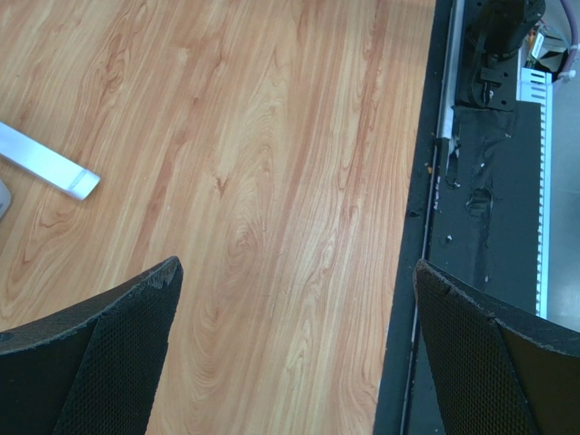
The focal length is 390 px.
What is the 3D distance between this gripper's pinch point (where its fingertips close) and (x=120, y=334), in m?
0.068

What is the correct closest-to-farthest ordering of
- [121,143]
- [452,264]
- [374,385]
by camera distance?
[374,385] < [452,264] < [121,143]

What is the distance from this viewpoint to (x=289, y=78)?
0.472 metres

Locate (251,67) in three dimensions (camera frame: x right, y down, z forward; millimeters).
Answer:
(-47, -181, 475)

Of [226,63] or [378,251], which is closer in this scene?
[378,251]

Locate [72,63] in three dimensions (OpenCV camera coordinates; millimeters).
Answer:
(-258, -183, 470)

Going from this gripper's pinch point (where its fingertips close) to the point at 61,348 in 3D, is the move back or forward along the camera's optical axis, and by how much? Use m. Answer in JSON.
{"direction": "back", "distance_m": 0.072}

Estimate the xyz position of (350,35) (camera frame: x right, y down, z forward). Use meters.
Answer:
(0.076, -0.229, 0.492)

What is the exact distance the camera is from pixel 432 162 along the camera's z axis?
0.459 meters

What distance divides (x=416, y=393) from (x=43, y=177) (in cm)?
43.3

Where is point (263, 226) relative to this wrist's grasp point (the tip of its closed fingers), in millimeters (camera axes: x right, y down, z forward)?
(-31, -10, 270)

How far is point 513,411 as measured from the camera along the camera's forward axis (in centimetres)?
8.0

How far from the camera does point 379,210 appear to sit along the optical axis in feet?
1.402

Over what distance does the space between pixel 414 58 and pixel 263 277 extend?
1.076 ft

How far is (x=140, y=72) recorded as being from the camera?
46.9 centimetres

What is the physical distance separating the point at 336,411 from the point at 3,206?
38.7 centimetres

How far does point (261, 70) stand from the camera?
0.474m

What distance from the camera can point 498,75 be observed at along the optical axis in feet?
1.529

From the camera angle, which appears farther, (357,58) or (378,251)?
(357,58)

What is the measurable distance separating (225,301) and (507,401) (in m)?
0.336

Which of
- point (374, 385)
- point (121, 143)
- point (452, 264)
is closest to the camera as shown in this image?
point (374, 385)

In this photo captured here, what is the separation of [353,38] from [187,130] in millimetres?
236

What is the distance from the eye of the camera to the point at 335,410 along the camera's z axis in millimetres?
369

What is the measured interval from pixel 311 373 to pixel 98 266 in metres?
0.240

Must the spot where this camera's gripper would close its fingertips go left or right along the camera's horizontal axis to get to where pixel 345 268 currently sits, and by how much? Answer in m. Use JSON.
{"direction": "right", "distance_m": 0.055}

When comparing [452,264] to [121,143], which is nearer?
[452,264]

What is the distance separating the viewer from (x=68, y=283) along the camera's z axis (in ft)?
1.303
